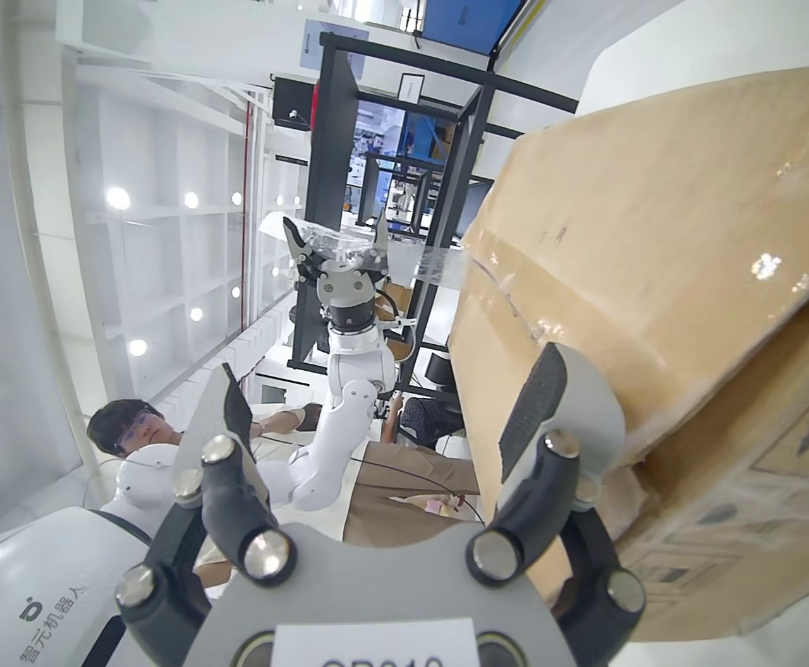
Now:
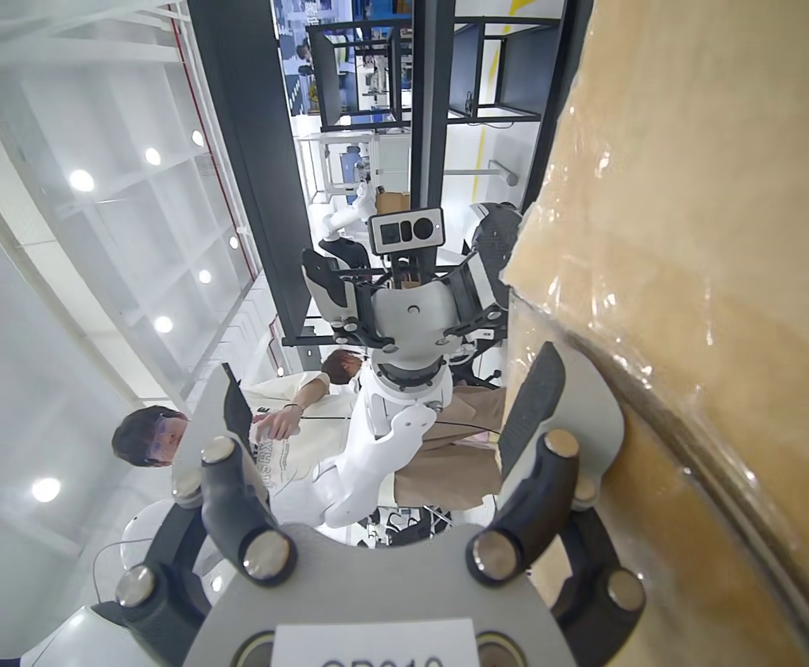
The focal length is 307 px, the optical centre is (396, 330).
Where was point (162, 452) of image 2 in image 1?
[132, 442]
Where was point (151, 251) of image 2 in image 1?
[155, 277]
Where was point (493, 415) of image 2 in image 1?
[448, 476]
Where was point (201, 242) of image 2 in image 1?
[206, 283]
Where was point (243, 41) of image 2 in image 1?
[335, 154]
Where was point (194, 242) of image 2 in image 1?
[198, 280]
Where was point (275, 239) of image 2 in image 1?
hidden
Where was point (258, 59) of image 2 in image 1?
[338, 165]
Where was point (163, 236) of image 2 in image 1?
[172, 267]
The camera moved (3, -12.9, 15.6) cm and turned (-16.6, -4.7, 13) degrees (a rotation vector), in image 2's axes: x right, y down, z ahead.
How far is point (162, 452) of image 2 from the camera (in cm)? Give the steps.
Same point in image 1: (132, 442)
Lens distortion: too large to triangulate
Depth by eye ≈ 83.7 cm
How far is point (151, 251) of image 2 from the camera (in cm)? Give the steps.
Same point in image 1: (155, 277)
Lens distortion: too large to triangulate
Depth by eye ≈ 355.2 cm
